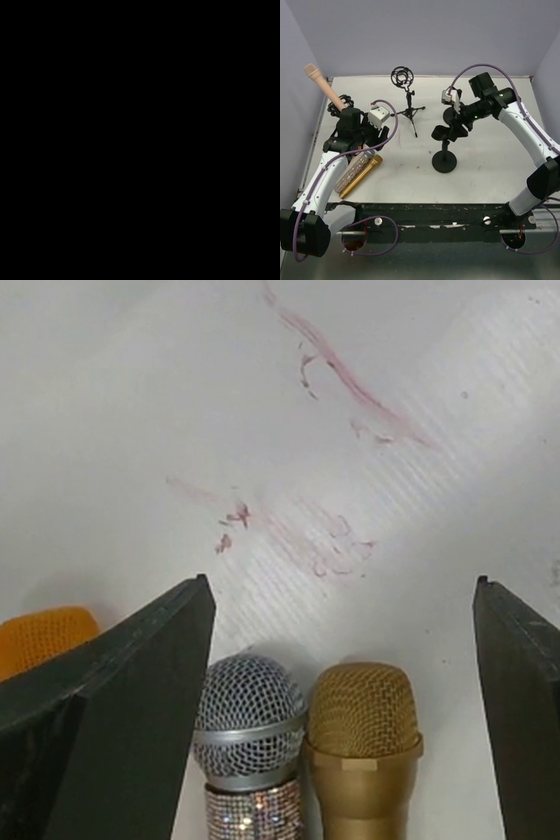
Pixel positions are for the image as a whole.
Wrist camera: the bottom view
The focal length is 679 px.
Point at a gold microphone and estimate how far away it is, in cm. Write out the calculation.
Pixel: (363, 723)
Opposite edges: (316, 792), (412, 792)
Apparent size = 412 − 316 = 96 px
Real size ≈ 3.8 cm
Depth = focal length × real size ÷ apparent size = 679 × 3.8 ÷ 96 = 26.9 cm
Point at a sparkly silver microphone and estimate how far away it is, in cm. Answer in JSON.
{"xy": [249, 723], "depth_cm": 25.9}
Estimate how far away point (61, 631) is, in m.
0.283
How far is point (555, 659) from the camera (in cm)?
9.8
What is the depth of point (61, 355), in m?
0.322
